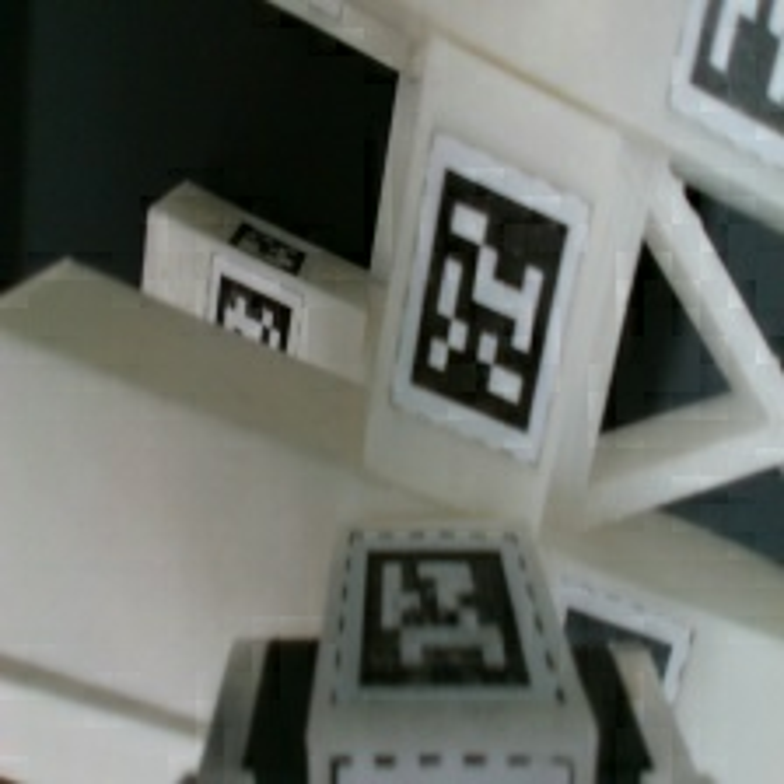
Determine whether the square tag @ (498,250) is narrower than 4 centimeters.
yes
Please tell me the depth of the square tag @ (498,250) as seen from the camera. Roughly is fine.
about 9 centimeters
